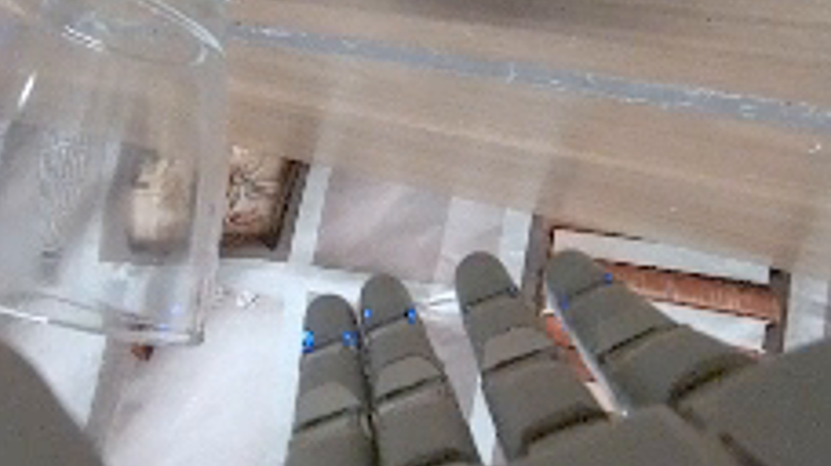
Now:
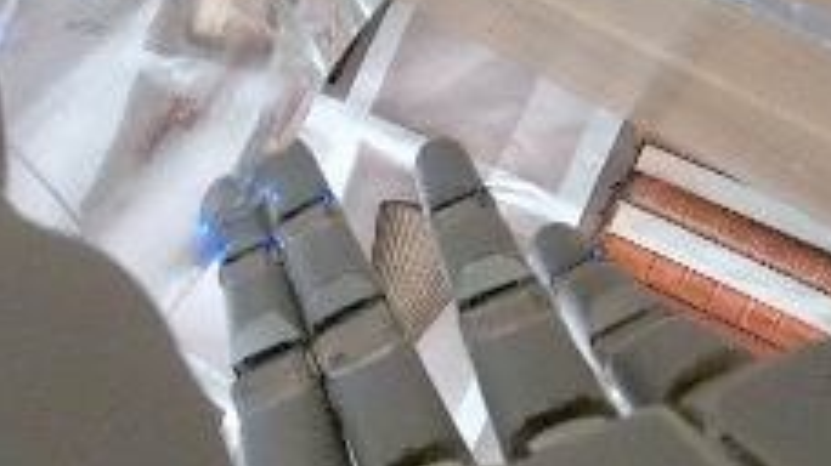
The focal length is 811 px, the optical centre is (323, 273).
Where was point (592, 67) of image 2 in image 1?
[492, 175]
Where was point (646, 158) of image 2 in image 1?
[559, 241]
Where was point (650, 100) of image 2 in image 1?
[549, 190]
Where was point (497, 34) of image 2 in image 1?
[406, 169]
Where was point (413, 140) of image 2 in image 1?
[354, 279]
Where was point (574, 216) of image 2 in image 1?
hidden
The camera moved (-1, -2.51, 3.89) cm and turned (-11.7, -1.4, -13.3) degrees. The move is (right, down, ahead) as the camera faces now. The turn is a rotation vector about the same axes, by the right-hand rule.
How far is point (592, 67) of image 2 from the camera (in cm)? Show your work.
In image 1: (492, 175)
Lens distortion: small, but non-square pixels can throw off triangulation
Depth ≈ 40.1 cm
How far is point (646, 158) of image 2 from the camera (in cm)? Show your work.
In image 1: (559, 241)
Lens distortion: small, but non-square pixels can throw off triangulation
Depth ≈ 47.3 cm
